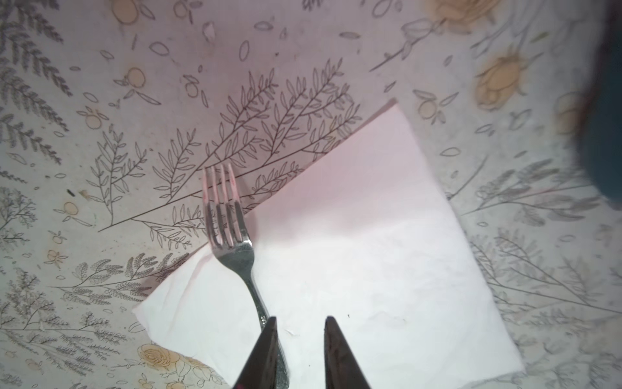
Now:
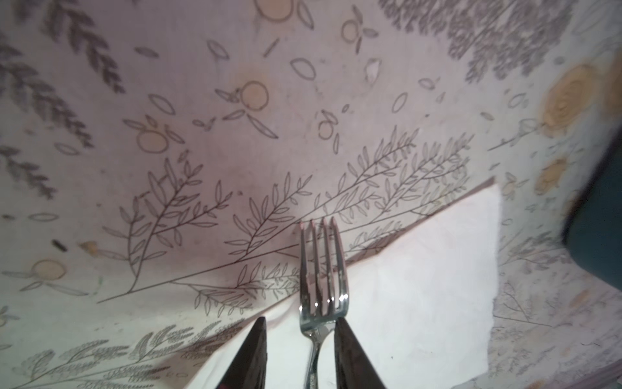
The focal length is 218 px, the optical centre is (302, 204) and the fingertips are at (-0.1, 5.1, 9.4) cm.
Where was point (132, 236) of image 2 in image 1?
[101, 185]
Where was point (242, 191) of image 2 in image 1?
[151, 148]
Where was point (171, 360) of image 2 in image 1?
[150, 281]
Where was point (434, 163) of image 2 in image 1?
[306, 97]
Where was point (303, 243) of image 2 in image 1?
[207, 188]
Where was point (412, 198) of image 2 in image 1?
[298, 137]
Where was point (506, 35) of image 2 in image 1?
out of view
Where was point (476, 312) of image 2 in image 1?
[452, 272]
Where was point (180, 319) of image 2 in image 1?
[145, 248]
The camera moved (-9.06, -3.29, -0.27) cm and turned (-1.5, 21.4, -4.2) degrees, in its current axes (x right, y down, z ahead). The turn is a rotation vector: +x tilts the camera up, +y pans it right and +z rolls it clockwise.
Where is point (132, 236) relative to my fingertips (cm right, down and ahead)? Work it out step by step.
Match in image 1: (101, 185)
Lens distortion: small
With the camera's turn undone = (101, 185) rotated by (1.5, -21.4, 4.2) degrees = (-144, 135)
Shift in x = -144 - 132 = -276 px
Pixels from centre = -144 - 302 = -446 px
Depth = (focal length * move right - pixels from centre * move ahead) / shift = (218 * (-9.06) - (-446) * (-0.27)) / (-276) = (-1975.08 - 120.42) / (-276) = -2095.5 / (-276) = 7.6 cm
Right of the camera = (x - centre x) * depth / focal length = (132 - 302) * 7.6 / 218 = -5.9 cm
Down from the camera = (y - centre y) * depth / focal length = (236 - 204) * 7.6 / 218 = 1.1 cm
Offset = (right, down, depth) - fingertips = (-5.9, 1.1, 7.6) - (-0.1, 5.1, 9.4) = (-5.8, -4.0, -1.8) cm
Between the fingers? no
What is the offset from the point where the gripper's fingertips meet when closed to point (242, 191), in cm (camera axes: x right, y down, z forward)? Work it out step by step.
Match in image 1: (151, 148)
Lens distortion: small
With the camera's turn undone = (151, 148) rotated by (1.5, -21.4, 4.2) degrees = (-17, 94)
Shift in x = -17 - 242 = -259 px
Pixels from centre = -17 - 302 = -319 px
Depth = (focal length * move right - pixels from centre * move ahead) / shift = (218 * (-9.06) - (-319) * (-0.27)) / (-259) = (-1975.08 - 86.13) / (-259) = -2061.21 / (-259) = 8.0 cm
Right of the camera = (x - centre x) * depth / focal length = (242 - 302) * 8.0 / 218 = -2.2 cm
Down from the camera = (y - centre y) * depth / focal length = (191 - 204) * 8.0 / 218 = -0.5 cm
Offset = (right, down, depth) - fingertips = (-2.2, -0.5, 8.0) - (-0.1, 5.1, 9.4) = (-2.1, -5.6, -1.4) cm
Between the fingers? no
